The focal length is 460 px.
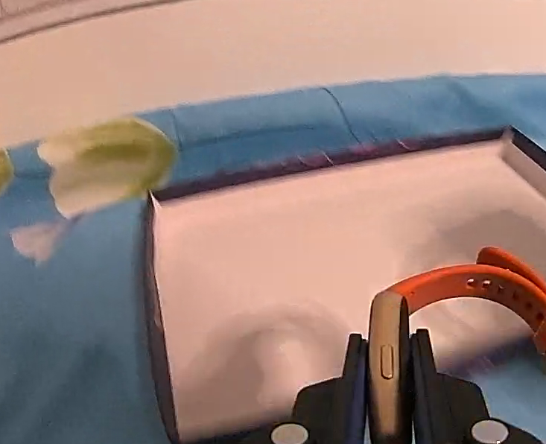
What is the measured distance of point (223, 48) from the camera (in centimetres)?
36.7

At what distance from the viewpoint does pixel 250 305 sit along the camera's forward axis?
0.259m

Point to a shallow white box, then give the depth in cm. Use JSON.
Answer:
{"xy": [322, 233], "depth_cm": 30.2}

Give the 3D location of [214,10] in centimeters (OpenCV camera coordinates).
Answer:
(-5.5, -17.0, 34.6)

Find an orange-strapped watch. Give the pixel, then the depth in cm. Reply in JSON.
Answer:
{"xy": [519, 299], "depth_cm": 12.6}

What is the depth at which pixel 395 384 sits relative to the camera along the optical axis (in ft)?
0.338

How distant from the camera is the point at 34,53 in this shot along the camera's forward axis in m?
0.334

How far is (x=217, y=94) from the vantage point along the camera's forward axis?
387 mm

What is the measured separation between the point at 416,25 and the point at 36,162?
0.361 metres

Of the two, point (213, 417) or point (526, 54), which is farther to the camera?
point (526, 54)

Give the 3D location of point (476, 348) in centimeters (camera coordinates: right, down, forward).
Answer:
(10.5, 6.7, 21.7)

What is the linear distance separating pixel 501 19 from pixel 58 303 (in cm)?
45.5

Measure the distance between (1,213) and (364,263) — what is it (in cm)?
32.7

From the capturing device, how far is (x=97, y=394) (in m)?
0.218

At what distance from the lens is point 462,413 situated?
0.264ft

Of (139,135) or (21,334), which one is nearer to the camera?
(21,334)

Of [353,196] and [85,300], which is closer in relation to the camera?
[85,300]

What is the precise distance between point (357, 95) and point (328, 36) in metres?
0.060

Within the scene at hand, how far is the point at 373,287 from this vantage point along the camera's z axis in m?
0.260
